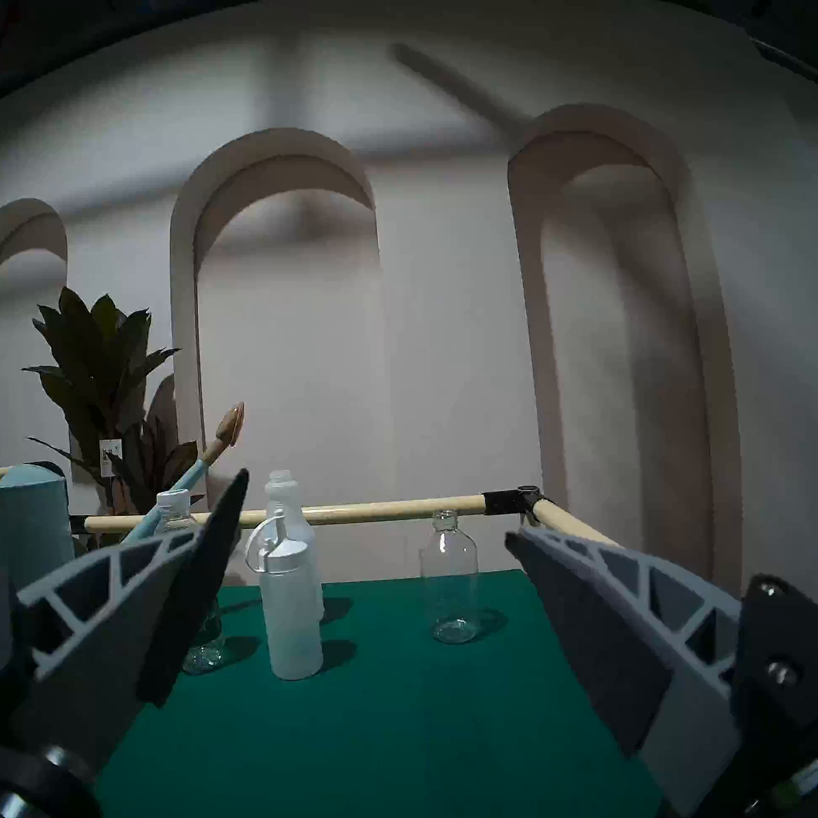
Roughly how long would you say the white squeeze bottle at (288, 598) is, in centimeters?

15.6 centimeters.

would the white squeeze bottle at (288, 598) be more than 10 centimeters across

No.

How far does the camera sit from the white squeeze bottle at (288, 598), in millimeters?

368 millimeters.

